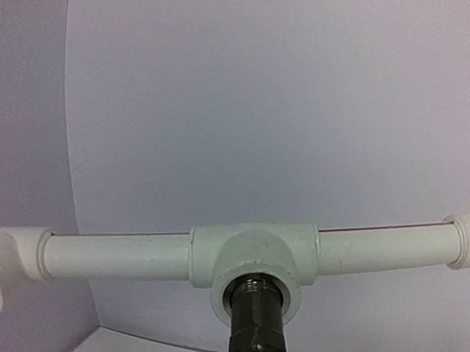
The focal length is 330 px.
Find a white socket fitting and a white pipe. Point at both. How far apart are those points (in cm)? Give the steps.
White socket fitting: at (279, 250), depth: about 13.9 cm
White pipe: at (108, 257), depth: about 14.9 cm
Gap in the image plane: about 8.4 cm
Depth gap = 14.9 - 13.9 = 1.0 cm
Straight-line distance = sqrt(gap in the image plane^2 + depth gap^2) = sqrt(8.4^2 + 1.0^2) = 8.5 cm
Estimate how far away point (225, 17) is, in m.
0.479
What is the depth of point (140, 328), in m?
0.679
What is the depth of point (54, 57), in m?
0.525
